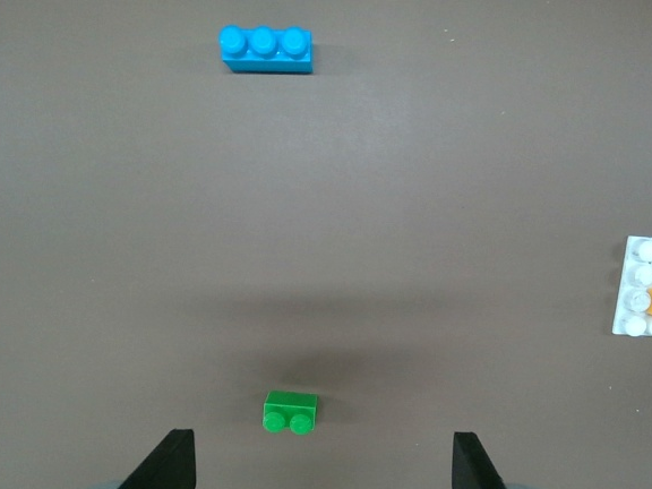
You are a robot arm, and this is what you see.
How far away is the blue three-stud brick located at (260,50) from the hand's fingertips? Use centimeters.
41.4 centimetres.
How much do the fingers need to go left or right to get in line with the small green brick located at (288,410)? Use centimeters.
Left 6.9 centimetres.
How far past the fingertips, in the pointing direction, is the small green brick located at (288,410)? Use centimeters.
35.3 centimetres.
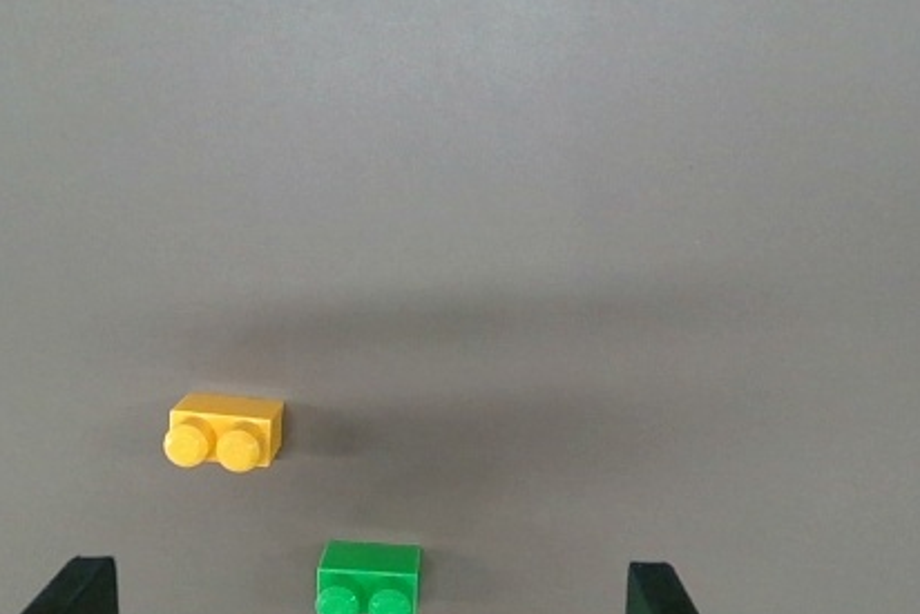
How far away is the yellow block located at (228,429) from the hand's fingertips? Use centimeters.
37.1 centimetres.
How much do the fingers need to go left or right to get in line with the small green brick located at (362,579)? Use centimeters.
Left 3.2 centimetres.
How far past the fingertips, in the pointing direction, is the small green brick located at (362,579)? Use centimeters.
35.5 centimetres.
